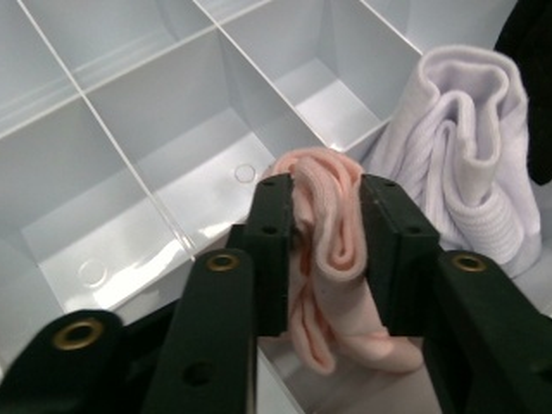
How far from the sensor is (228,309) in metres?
0.062

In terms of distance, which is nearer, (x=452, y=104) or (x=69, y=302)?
(x=452, y=104)

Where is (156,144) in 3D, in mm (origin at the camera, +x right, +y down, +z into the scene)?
(-60, -32, 195)

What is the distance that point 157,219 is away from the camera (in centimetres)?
18.6

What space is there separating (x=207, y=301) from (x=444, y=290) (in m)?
0.044

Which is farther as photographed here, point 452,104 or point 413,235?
point 452,104

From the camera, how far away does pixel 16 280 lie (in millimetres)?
152

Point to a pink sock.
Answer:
[332, 259]

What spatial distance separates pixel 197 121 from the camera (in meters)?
0.201

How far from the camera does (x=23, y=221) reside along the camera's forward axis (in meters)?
0.181

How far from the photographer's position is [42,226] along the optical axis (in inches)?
7.28

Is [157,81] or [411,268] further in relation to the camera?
[157,81]

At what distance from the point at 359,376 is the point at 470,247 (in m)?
0.071

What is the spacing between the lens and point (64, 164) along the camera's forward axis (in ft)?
0.555

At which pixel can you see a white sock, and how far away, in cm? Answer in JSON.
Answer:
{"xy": [470, 147], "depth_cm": 11.2}

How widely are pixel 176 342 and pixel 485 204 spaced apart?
10.2 cm

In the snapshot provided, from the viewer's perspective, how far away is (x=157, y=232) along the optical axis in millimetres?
183

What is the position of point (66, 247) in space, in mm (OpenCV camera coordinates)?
(-98, 19, 182)

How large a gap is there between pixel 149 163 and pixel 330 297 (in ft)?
0.446
